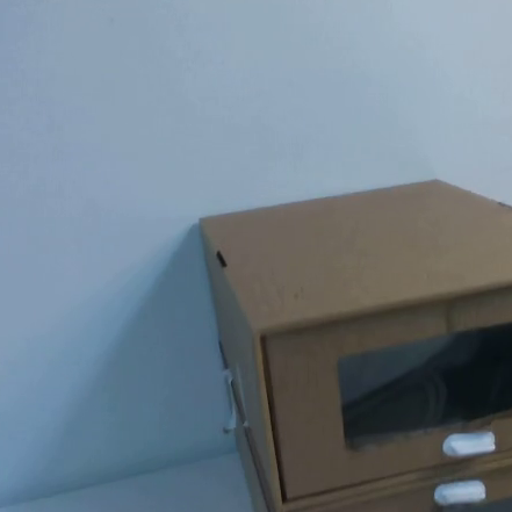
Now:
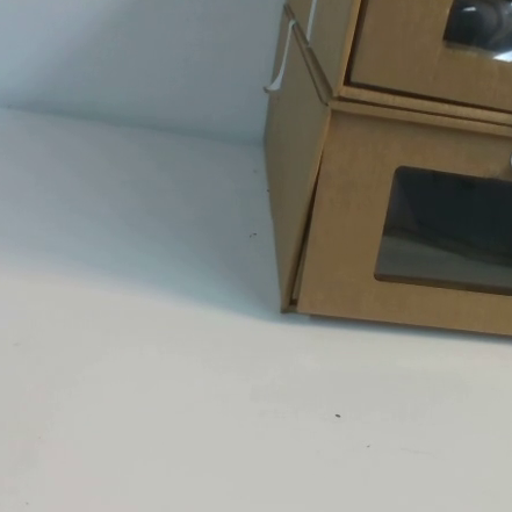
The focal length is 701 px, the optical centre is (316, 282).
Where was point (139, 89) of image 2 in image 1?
[120, 445]
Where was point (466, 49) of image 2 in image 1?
[366, 443]
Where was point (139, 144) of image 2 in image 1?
[133, 496]
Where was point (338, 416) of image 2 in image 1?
out of view
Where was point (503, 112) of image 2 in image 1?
[413, 470]
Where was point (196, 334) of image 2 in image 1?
out of view
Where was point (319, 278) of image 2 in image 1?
out of view
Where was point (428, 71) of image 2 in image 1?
[344, 468]
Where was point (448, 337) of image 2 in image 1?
out of view
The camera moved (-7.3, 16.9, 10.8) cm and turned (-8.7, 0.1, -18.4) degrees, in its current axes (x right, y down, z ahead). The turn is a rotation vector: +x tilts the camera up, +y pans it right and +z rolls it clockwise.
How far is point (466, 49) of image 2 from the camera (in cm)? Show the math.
Match in image 1: (366, 443)
Lens distortion: small
With the camera's turn undone = (366, 443) rotated by (8.7, -0.1, 18.4) degrees = (328, 343)
Disparity in y = 343 - 49 = 294 px
Pixels from centre = 343 - 282 = 61 px
Depth = (focal length * move down - pixels from centre * move ahead) / disparity = (701 * 16.9 - 61 * 10.8) / 294 = (11846.9 - 658.8) / 294 = 11188.1 / 294 = 38.1 cm
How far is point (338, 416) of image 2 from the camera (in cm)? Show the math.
Match in image 1: out of view, so can't triangulate
Depth: about 37.5 cm
